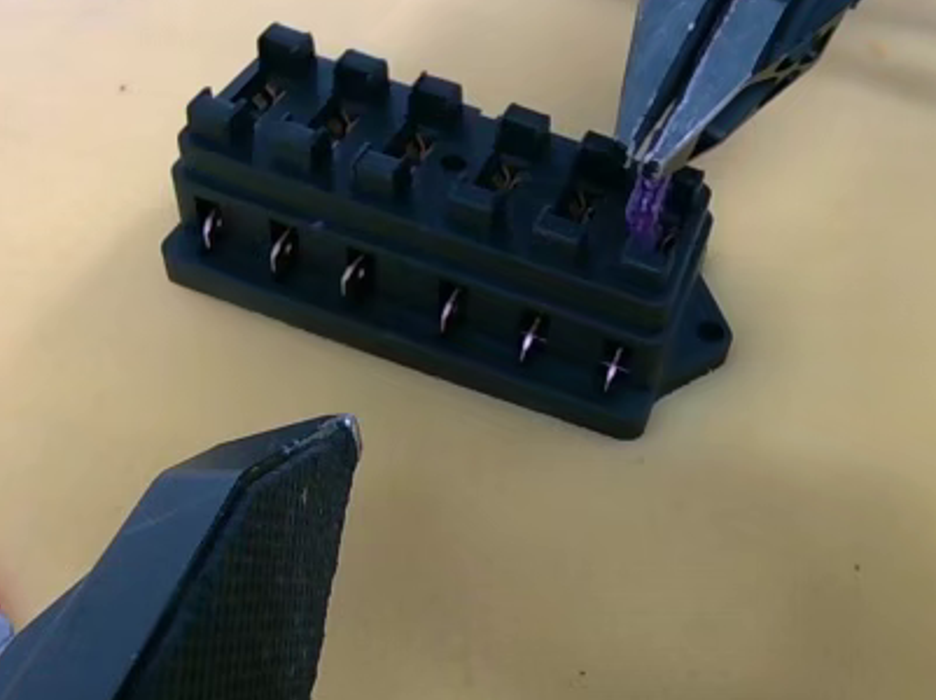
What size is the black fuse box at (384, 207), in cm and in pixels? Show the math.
True span ≈ 10.4 cm
Edge pixels: (181, 137), (728, 328)
Apparent span = √((728 − 181)² + (328 − 137)²) = 579 px
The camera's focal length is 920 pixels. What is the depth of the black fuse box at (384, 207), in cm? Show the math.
Depth = focal length × true span ÷ apparent span = 920 × 10.4 ÷ 579 = 16.5 cm
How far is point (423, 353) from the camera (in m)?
0.163
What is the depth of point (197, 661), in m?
0.065
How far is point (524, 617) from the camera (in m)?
0.140
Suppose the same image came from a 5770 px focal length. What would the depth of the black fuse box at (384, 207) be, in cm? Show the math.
Depth = focal length × true span ÷ apparent span = 5770 × 10.4 ÷ 579 = 103.6 cm
